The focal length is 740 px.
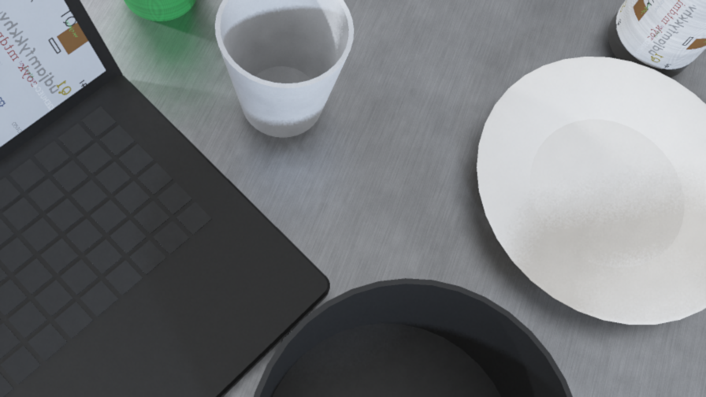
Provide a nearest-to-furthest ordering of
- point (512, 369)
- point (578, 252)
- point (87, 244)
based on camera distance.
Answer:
point (512, 369) < point (87, 244) < point (578, 252)

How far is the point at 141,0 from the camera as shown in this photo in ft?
1.678

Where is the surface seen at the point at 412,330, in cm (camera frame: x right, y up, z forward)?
(3.8, -8.5, 47.4)

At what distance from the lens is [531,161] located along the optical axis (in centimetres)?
52.7

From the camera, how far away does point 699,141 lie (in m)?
0.538

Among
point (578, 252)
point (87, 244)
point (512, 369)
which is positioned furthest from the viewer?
point (578, 252)

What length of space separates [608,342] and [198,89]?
1.087ft

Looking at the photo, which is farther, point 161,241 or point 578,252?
point 578,252

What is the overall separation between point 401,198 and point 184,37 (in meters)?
0.198

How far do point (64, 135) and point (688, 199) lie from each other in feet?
1.432

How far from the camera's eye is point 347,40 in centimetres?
44.8

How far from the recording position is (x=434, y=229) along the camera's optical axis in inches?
19.88

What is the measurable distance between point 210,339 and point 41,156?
16.5 centimetres

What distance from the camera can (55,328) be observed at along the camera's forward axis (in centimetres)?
44.3

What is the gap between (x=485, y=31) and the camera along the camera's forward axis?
1.867 ft

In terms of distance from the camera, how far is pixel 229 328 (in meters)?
0.454

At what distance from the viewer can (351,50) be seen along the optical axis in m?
0.550

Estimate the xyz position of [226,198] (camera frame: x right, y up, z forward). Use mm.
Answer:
(-83, 0, 484)

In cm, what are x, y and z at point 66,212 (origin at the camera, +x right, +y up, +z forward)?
(-18.2, -0.9, 46.8)

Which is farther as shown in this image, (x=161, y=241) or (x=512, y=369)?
(x=161, y=241)

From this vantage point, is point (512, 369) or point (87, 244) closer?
point (512, 369)

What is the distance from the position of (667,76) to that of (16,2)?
46.1 cm

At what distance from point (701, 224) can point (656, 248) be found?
3.8 cm
